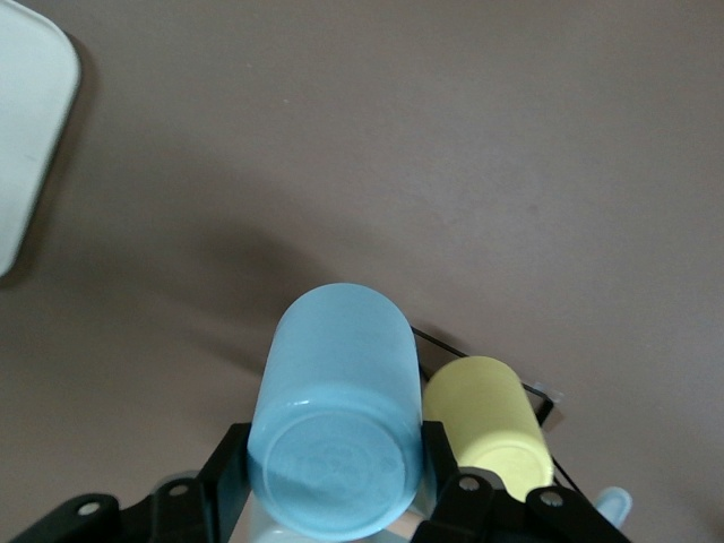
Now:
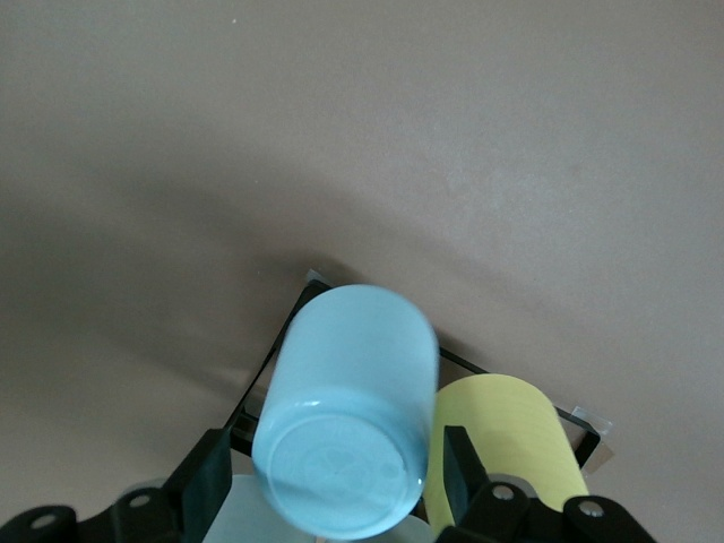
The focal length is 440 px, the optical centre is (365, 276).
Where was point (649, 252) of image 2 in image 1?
[588, 268]
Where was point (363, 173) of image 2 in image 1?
[380, 211]
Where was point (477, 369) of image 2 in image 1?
[461, 353]
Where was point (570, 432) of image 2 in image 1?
[533, 402]
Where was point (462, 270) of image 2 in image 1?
[452, 282]
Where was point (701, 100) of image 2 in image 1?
[621, 160]
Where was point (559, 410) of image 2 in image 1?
[524, 384]
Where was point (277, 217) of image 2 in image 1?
[315, 244]
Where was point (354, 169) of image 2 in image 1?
[374, 208]
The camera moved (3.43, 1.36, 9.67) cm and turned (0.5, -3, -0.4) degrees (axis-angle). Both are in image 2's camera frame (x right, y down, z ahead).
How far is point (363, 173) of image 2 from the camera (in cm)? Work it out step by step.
Same point in image 1: (380, 211)
Lens distortion: small
Corrected for the turn = (380, 211) rotated by (-0.5, 3, 0.4) degrees = (404, 215)
Disparity in y = 215 - 173 = 42 px
Pixels from centre = 215 - 276 = -61 px
Depth = (focal length * move down - pixels from centre * move ahead) / disparity = (440 * 1.36 - (-61) * 9.67) / 42 = (598.4 - (-589.87)) / 42 = 1188.27 / 42 = 28.3 cm
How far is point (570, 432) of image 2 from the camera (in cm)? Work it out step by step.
Same point in image 1: (533, 402)
Lens distortion: small
Corrected for the turn = (533, 402) rotated by (-0.5, 3, 0.4) degrees = (560, 410)
Disparity in y = 410 - 432 = -22 px
Pixels from centre = 410 - 276 = 134 px
Depth = (focal length * move down - pixels from centre * move ahead) / disparity = (440 * 1.36 - 134 * 9.67) / (-22) = (598.4 - 1295.78) / (-22) = -697.38 / (-22) = 31.7 cm
